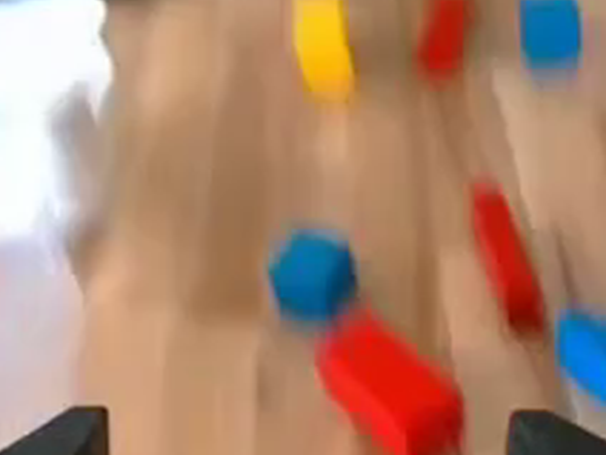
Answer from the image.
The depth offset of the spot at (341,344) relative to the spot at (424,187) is -109 millimeters.
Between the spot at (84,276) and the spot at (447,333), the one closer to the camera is the spot at (447,333).
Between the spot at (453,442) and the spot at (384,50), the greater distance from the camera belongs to the spot at (384,50).
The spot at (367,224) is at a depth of 478 millimeters.
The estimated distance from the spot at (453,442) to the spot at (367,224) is 144 millimeters.
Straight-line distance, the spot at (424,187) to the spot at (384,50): 139 millimeters.
